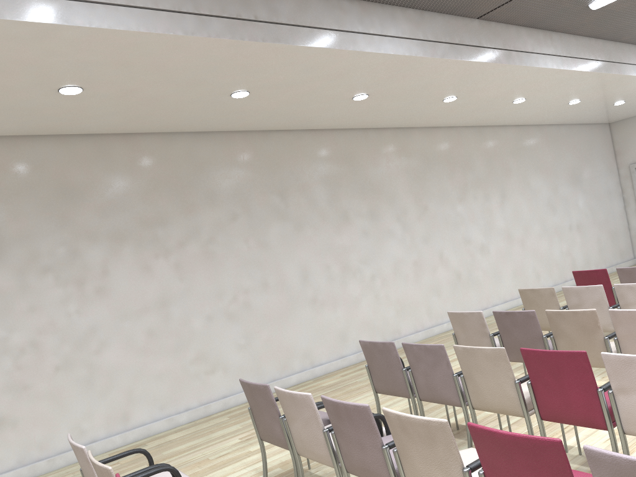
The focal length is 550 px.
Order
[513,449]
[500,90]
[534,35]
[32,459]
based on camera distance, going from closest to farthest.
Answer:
1. [513,449]
2. [32,459]
3. [534,35]
4. [500,90]

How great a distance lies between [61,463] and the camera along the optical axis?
570cm

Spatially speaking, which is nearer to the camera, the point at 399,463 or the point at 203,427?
the point at 399,463

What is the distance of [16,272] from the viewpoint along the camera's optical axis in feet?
18.7

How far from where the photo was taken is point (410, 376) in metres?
4.54

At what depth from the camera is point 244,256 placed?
7.28 metres

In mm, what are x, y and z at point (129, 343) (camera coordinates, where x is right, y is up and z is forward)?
(-2152, -1196, 6289)

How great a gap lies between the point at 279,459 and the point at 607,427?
8.86 feet

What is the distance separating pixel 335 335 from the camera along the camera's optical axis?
7991mm

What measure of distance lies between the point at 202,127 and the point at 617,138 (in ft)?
36.1

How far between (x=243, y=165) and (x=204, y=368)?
2.69 metres

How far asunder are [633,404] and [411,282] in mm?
5891

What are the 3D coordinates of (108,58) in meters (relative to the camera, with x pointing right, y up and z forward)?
(-1.62, 1.40, 4.25)

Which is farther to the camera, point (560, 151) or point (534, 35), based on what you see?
point (560, 151)

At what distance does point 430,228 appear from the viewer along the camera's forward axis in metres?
9.41

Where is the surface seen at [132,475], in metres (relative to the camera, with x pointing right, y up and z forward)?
(-1.10, -1.40, 3.26)

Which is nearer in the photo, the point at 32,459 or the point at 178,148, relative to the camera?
the point at 32,459

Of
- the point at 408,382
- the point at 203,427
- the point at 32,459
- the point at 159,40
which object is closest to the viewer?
the point at 159,40

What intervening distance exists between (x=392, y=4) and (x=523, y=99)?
13.4ft

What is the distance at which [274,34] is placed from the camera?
15.0 feet

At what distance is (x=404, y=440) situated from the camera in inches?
111

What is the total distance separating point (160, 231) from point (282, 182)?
193 centimetres

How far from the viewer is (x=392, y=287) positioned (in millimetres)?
8745
